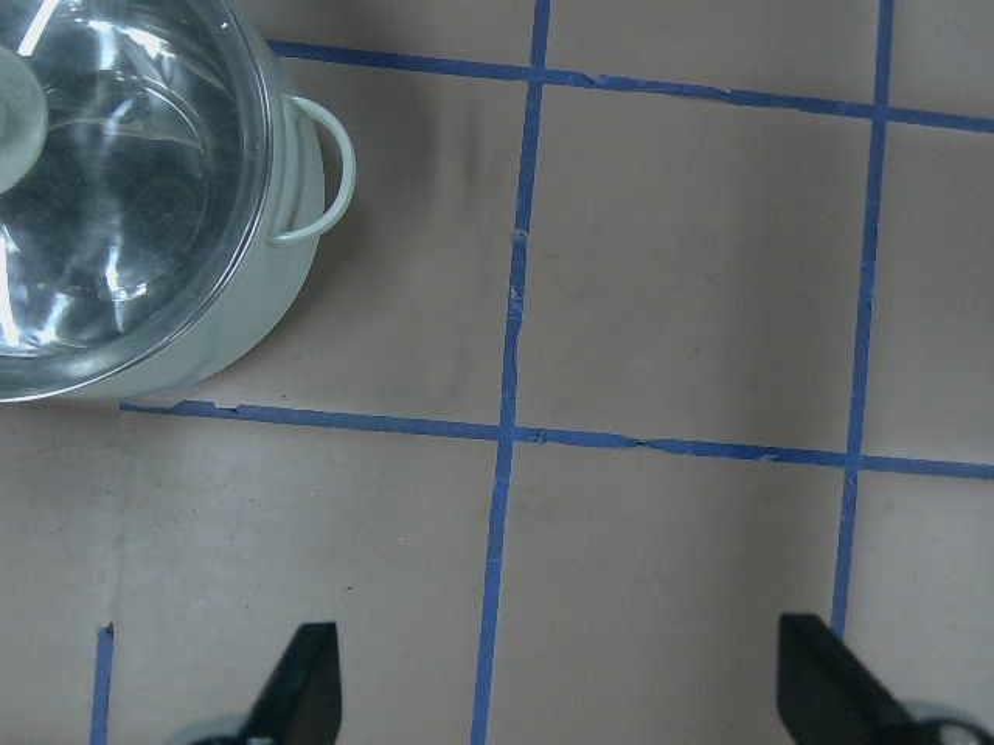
Suppose a light puff of air blows the lid at [135, 146] slightly toward the camera's right. Do the lid at [135, 146] and the pale loop handle at [322, 117] end up closer together or further apart?
closer together

From the camera's view, which side of the pale loop handle at [322, 117] faces away from the lid at [135, 146], left or right, so a sideways reach there won't hit the lid at [135, 146]?
right

